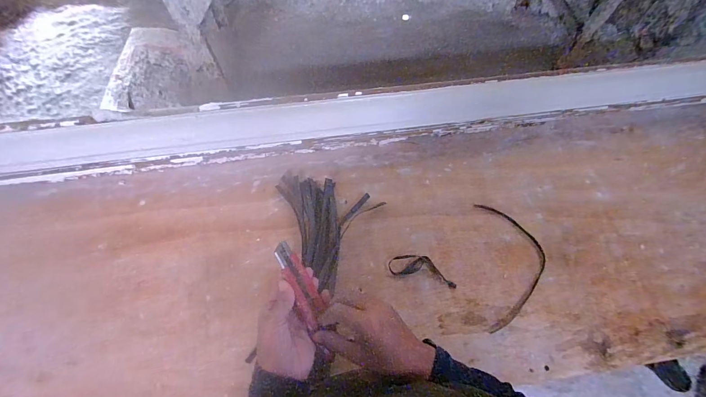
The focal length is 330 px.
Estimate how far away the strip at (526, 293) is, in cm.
57.9
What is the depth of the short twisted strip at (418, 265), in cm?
57.5
